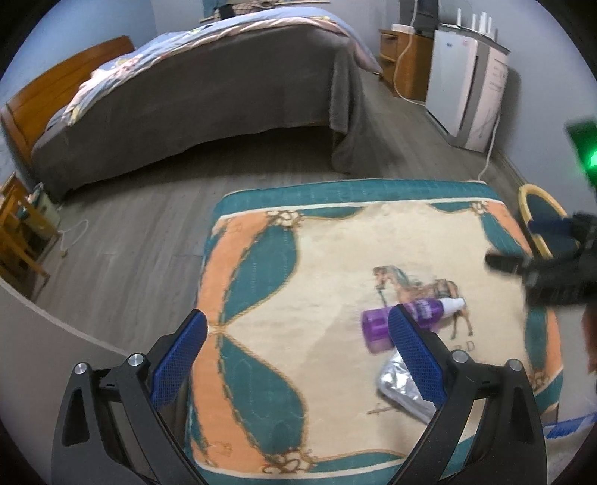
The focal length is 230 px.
farther from lens, the surface at [224, 413] or the surface at [229, 242]: surface at [229, 242]
the surface at [229, 215] or the surface at [191, 381] in front: surface at [191, 381]
less depth (the surface at [319, 220] vs the surface at [138, 284]): surface at [319, 220]
range to the surface at [154, 352] (centimetres): 6.9
the surface at [229, 215] to the surface at [154, 352] dist (centimetres): 27.2
